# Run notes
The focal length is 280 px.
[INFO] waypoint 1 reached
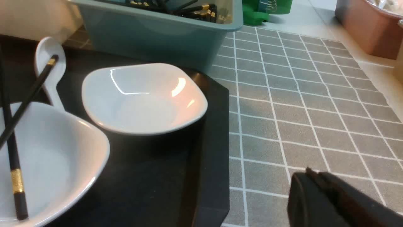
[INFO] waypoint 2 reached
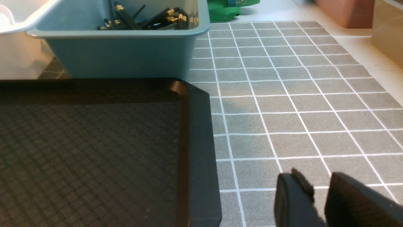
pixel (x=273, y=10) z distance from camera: 73 centimetres
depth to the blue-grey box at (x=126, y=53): 39 centimetres
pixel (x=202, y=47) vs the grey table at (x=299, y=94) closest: the grey table at (x=299, y=94)
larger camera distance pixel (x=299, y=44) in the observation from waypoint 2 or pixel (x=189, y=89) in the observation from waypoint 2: pixel (x=299, y=44) in the observation from waypoint 2
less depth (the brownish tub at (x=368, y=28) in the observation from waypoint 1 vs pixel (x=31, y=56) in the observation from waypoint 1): pixel (x=31, y=56) in the observation from waypoint 1
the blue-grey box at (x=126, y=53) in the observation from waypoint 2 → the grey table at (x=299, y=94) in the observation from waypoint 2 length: 26 centimetres
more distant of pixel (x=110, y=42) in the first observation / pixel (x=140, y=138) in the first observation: pixel (x=110, y=42) in the first observation
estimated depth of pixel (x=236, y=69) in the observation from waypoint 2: 49 centimetres
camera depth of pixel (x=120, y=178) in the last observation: 30 centimetres
